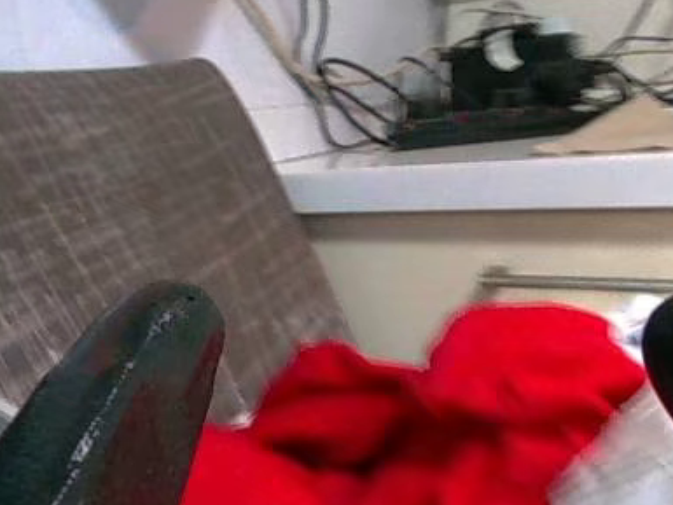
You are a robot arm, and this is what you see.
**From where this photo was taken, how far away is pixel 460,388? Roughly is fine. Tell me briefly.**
The camera sees pixel 460,388 at a depth of 9 inches.

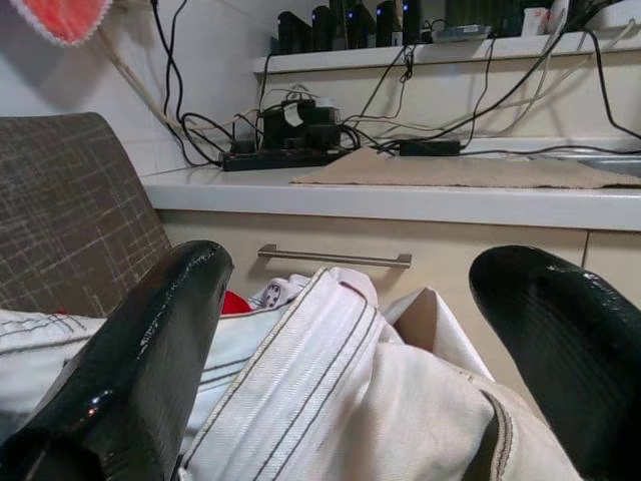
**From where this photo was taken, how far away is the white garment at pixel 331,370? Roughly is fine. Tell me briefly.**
The camera sees the white garment at pixel 331,370 at a depth of 7 inches.

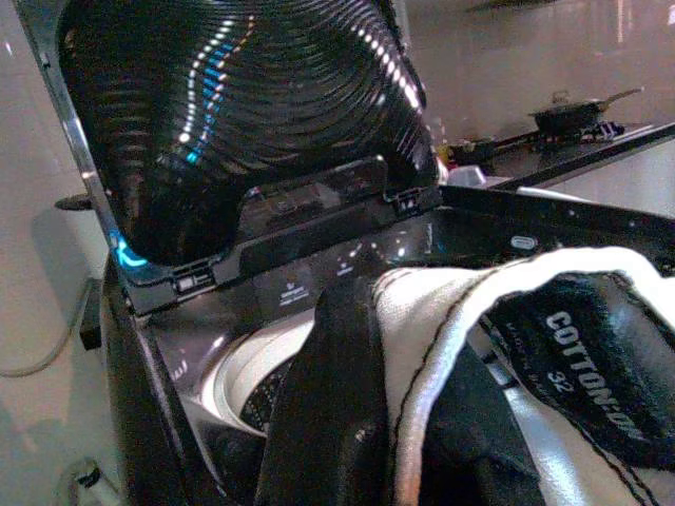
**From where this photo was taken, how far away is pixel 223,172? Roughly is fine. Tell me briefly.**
The camera sees pixel 223,172 at a depth of 20 inches.

